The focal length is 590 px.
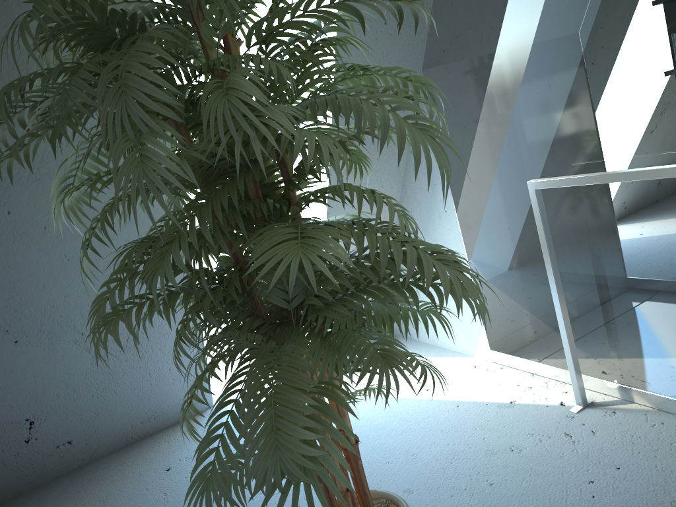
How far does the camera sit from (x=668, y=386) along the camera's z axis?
6.39 feet

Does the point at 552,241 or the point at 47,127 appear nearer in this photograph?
the point at 47,127

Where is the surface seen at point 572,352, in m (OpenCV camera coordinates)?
(0.84, 0.36, 2.11)

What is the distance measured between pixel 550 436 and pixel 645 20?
1.35m

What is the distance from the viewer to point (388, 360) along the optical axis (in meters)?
1.04

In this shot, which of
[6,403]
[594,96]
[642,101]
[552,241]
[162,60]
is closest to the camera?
[162,60]

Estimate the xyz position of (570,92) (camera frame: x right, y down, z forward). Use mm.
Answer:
(755, -524, 1900)

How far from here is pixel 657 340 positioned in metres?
1.92

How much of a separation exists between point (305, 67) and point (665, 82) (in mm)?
1046

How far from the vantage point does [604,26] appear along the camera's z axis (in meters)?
1.73

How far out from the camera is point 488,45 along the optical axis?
2136mm

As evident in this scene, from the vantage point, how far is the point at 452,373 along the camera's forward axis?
2.74m

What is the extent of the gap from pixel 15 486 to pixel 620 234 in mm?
2790

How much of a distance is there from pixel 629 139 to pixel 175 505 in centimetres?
208

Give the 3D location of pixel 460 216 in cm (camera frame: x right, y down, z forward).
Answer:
(54, -16, 260)

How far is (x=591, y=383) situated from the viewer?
2.24m

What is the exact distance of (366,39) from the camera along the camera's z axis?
2.26 meters

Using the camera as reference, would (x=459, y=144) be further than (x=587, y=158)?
Yes

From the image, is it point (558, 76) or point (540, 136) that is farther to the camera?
point (540, 136)

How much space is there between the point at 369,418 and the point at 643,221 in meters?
1.36

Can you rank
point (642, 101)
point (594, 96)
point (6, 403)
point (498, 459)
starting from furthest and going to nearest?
point (6, 403) → point (498, 459) → point (594, 96) → point (642, 101)

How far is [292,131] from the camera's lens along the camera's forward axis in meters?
0.88

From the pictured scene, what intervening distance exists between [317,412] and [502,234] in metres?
1.66
